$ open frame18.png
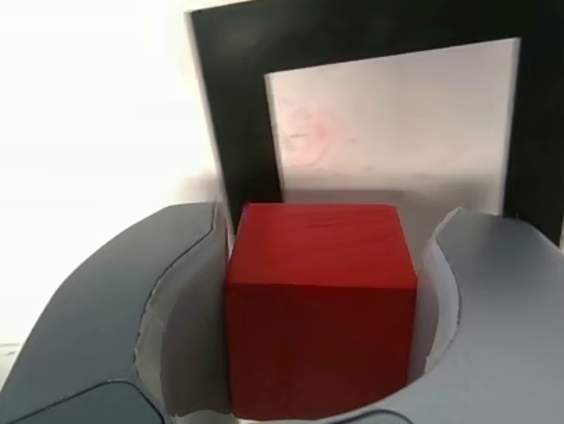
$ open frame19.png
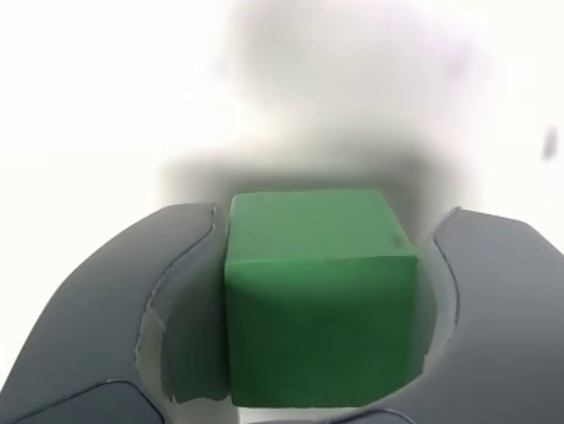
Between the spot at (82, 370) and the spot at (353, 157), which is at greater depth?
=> the spot at (353, 157)
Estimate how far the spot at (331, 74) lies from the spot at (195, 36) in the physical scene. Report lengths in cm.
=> approx. 4.4 cm
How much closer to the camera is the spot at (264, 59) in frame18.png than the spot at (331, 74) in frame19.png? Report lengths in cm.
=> 2.9 cm
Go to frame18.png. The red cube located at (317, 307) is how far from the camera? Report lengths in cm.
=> approx. 11.0 cm
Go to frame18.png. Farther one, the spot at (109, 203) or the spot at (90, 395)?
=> the spot at (109, 203)
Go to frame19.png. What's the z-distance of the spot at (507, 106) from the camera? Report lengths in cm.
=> approx. 18.2 cm
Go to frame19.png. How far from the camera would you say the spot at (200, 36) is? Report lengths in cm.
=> approx. 16.9 cm
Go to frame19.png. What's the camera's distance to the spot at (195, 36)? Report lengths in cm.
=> approx. 16.9 cm
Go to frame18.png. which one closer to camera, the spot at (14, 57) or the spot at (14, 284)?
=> the spot at (14, 57)
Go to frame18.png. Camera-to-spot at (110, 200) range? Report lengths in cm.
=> approx. 16.9 cm
